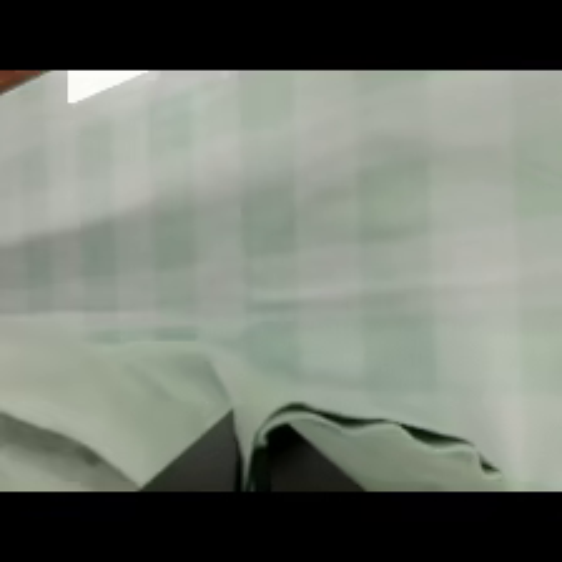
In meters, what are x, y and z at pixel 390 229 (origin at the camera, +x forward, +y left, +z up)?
(0.302, -0.077, 0.043)

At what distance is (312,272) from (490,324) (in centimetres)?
10.0

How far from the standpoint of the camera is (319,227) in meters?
0.326

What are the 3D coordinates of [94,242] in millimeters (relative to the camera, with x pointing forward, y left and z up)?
(443, 115, 54)

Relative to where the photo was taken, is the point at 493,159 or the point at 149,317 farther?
the point at 149,317

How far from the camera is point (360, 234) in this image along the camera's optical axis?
312 mm

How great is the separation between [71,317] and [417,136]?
300 mm

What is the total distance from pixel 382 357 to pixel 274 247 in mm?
92

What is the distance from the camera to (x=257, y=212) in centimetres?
35.1

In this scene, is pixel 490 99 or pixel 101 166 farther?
pixel 101 166

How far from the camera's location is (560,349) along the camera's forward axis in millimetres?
258

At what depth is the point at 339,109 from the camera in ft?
1.047

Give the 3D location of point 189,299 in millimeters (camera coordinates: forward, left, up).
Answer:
(386, 37, 8)

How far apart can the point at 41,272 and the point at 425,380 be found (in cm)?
33.4

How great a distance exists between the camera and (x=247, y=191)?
0.356 metres

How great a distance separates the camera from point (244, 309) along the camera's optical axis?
359 mm

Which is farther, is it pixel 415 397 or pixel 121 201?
pixel 121 201

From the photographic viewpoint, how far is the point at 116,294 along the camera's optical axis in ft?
1.408

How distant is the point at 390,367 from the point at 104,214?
247 millimetres

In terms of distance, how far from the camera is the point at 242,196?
35.8 cm

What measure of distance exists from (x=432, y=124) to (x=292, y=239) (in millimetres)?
97
